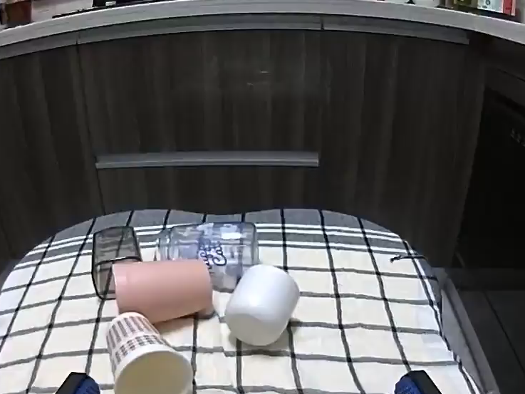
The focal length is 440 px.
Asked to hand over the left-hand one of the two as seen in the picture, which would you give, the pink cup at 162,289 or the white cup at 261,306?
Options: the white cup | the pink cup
the pink cup
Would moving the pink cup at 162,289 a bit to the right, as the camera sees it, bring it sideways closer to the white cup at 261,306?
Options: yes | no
yes
